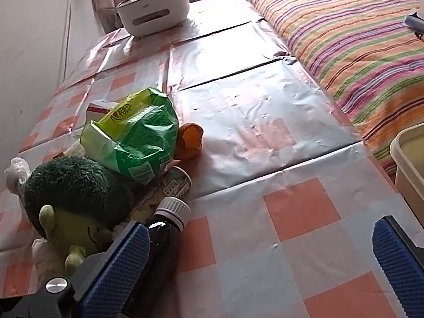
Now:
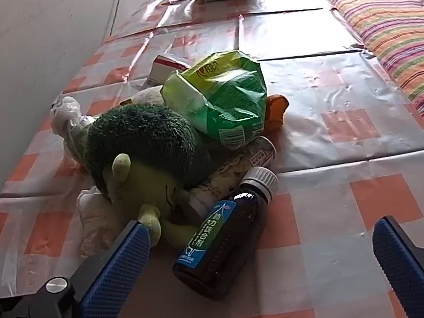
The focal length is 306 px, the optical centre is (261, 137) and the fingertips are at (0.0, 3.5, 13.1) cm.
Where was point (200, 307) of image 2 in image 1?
out of view
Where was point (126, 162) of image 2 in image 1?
[49, 211]
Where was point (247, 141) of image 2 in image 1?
[158, 174]
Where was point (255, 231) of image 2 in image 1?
[167, 257]
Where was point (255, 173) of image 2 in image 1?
[164, 203]
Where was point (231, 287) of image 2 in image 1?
[151, 312]
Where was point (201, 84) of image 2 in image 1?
[116, 128]
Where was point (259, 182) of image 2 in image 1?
[167, 211]
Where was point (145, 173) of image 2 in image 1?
[68, 219]
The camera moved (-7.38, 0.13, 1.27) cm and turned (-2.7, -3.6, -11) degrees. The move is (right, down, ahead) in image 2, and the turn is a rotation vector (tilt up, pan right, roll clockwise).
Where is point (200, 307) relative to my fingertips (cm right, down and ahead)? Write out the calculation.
Same point in image 1: out of view, so can't triangulate
Depth ≈ 19.9 cm
Right of the camera ≈ -4.5 cm
Down from the camera ≈ 12.6 cm
Offset = (right, down, depth) − fingertips = (-4.5, 12.6, 19.9) − (0.0, 3.5, 13.1) = (-4.5, 9.1, 6.8) cm
Between the fingers? no
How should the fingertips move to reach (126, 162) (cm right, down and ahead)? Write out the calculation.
Same point in image 1: (49, 211)
Lens distortion: too large to triangulate
Depth ≈ 19.9 cm
Right of the camera ≈ -9.4 cm
Down from the camera ≈ 1.7 cm
Offset = (right, down, depth) − fingertips = (-9.4, 1.7, 19.9) − (0.0, 3.5, 13.1) = (-9.4, -1.8, 6.8) cm
Between the fingers? no
